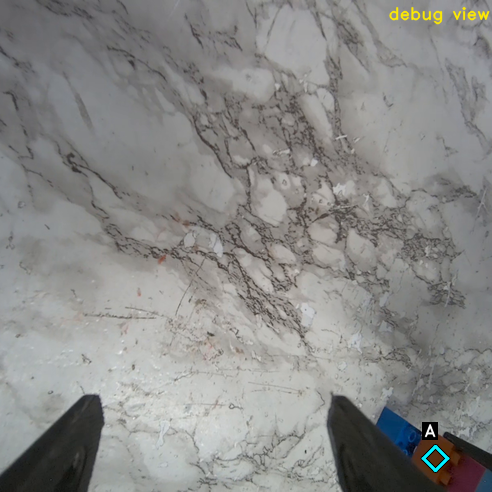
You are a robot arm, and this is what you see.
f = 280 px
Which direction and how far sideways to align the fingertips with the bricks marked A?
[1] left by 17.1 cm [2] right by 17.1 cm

[2]

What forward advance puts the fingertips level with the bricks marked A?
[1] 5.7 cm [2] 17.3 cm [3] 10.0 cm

[1]

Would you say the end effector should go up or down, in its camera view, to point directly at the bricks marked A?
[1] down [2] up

[1]

